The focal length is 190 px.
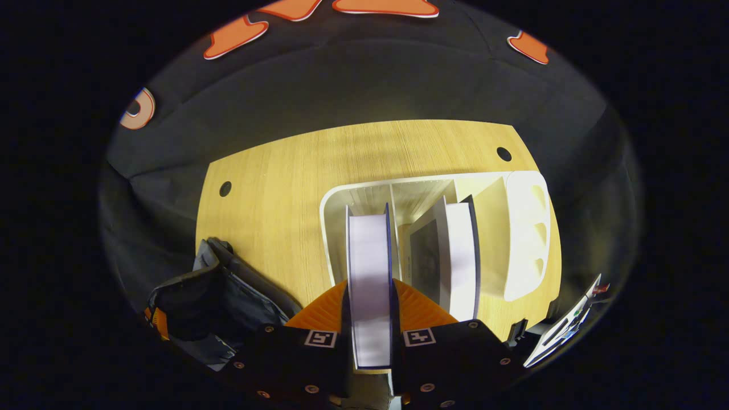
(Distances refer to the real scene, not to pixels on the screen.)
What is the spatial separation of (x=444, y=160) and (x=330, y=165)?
11.42 inches

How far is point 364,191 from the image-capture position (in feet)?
0.737

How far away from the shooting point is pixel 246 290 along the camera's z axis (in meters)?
0.322

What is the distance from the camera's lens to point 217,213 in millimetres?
445

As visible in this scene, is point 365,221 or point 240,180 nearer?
point 365,221

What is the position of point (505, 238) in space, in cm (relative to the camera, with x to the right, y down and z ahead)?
(20.6, 4.8, 21.1)

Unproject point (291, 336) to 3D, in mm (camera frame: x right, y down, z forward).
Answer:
(-35, 68, 62)

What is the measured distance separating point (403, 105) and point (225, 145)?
0.538m

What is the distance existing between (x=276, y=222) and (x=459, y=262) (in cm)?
40.9

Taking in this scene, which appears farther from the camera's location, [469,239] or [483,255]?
[483,255]

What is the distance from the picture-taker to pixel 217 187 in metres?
0.469

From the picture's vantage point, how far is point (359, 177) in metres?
0.425

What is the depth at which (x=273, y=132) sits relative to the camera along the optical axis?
1.423 ft

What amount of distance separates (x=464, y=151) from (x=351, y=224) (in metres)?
0.438

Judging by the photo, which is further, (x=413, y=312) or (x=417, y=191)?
(x=417, y=191)

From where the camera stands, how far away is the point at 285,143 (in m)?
0.477

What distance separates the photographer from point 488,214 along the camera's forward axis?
255mm
